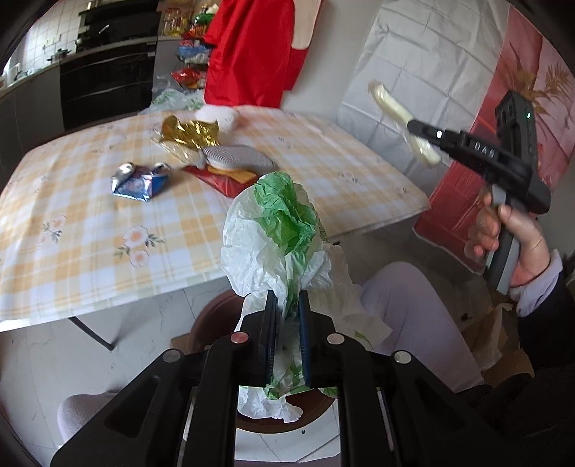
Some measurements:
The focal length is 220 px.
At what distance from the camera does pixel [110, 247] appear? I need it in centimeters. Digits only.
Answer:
23.0
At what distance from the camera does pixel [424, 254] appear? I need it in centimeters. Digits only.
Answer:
111.7
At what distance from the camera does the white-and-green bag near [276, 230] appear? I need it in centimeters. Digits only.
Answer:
12.2
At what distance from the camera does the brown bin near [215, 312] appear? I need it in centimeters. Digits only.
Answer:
34.6
